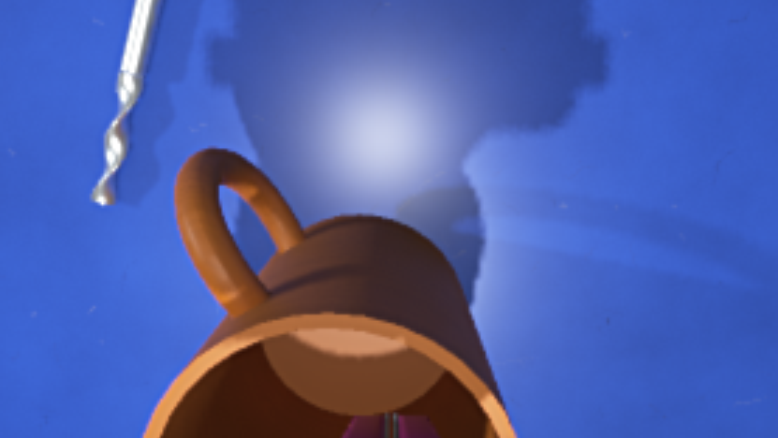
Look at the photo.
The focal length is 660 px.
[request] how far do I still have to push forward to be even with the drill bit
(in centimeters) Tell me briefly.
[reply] Around 9.2 centimetres forward.
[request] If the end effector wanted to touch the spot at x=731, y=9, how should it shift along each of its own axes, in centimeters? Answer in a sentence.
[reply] You'd move 11.3 centimetres to the right, 10.0 centimetres up and 9.8 centimetres forward.
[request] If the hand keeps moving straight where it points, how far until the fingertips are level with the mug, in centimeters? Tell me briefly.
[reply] Approximately 10.0 centimetres.
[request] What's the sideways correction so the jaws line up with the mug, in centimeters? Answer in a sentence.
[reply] That's 3.1 centimetres to the left.
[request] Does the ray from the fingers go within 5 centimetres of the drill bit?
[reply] no
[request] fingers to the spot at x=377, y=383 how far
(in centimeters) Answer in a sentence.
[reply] The spot at x=377, y=383 is 10.5 centimetres away.
